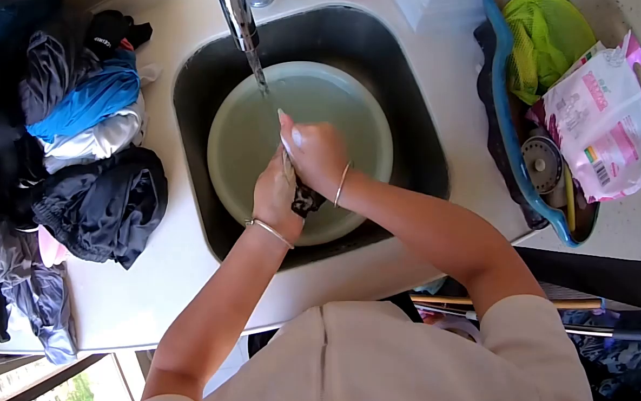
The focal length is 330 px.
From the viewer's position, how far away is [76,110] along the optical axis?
32.4 centimetres

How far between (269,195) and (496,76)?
33.6 centimetres

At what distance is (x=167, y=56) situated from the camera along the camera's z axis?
46.0 centimetres

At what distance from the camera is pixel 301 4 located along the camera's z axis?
0.47 metres

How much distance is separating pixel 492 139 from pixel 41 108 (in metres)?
0.62

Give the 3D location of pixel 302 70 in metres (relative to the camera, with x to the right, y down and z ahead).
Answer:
(-0.024, -0.230, 0.561)

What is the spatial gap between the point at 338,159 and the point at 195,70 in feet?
1.14

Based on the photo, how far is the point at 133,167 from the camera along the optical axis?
1.248 ft

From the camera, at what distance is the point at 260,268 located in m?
0.35

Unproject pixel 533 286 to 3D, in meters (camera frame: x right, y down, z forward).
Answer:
(0.224, 0.085, 0.280)

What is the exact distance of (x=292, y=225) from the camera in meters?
0.37

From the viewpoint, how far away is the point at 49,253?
15.25 inches

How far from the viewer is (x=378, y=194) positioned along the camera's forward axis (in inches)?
14.61

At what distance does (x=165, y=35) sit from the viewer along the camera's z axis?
46.0cm

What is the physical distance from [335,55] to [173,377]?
0.59 metres

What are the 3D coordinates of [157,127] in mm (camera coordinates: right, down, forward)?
(-245, -112, 454)
